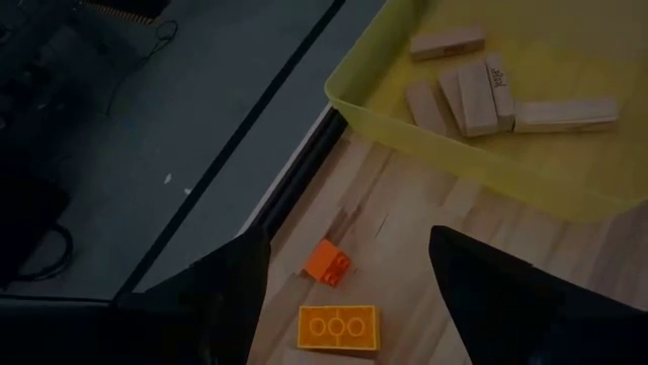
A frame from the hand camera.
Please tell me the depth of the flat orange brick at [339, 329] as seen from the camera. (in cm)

25.9 centimeters.

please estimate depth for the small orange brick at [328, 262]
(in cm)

27.6 centimeters.

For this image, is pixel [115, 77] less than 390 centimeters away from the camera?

Yes.

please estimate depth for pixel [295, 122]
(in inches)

61.8 inches.

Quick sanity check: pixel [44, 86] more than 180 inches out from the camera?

No.

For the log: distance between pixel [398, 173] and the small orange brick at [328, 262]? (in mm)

112 millimeters.

